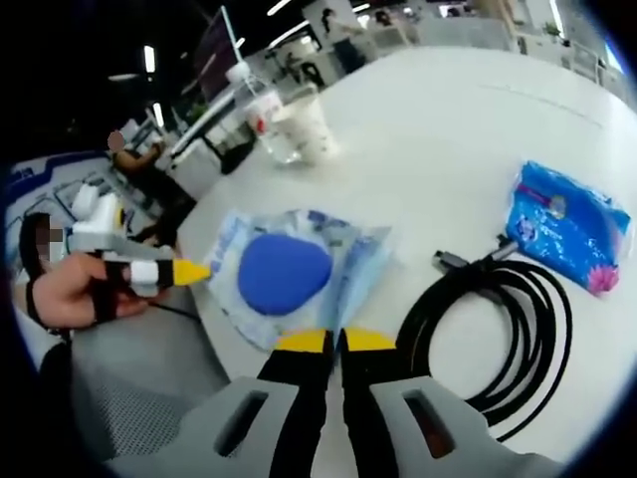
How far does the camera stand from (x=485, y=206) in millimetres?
137

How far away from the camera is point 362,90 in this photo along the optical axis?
1.344 ft

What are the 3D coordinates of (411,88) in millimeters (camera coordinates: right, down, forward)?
(169, -294, 323)

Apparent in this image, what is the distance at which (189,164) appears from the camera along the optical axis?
1.352 metres

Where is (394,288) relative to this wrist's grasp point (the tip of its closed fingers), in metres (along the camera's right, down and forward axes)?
(0.036, -0.018, 0.012)

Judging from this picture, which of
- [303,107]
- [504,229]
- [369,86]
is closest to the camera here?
[504,229]

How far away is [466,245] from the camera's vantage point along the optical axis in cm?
13.0

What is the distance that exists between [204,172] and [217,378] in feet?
5.521

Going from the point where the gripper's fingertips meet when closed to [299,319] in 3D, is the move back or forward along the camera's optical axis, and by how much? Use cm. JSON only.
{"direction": "forward", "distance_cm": 2.6}

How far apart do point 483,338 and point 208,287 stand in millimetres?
272

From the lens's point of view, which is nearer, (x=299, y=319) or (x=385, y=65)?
(x=299, y=319)

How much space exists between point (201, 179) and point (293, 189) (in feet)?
5.193

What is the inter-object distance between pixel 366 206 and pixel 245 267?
136 millimetres

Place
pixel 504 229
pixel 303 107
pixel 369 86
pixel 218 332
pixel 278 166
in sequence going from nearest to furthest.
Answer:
pixel 504 229 → pixel 218 332 → pixel 303 107 → pixel 278 166 → pixel 369 86

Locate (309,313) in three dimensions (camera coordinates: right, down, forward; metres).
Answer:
(-0.014, 0.060, 0.153)

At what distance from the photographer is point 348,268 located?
0.148 m

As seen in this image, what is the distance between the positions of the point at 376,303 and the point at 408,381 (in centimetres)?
8.5

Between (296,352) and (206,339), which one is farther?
(206,339)

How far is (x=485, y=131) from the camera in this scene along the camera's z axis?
18.0 centimetres

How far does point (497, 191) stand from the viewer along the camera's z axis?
0.138 meters

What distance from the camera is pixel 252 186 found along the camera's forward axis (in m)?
0.334

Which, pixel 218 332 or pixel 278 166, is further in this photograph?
pixel 278 166

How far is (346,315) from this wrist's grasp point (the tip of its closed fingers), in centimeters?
0.8

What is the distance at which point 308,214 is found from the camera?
210 mm

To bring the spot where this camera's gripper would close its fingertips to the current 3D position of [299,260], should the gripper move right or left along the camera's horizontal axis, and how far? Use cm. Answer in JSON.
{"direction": "left", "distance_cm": 3.5}

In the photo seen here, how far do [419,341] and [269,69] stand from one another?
14.509 ft

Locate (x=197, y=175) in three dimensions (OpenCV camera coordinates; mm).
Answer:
(-1044, -476, 1422)
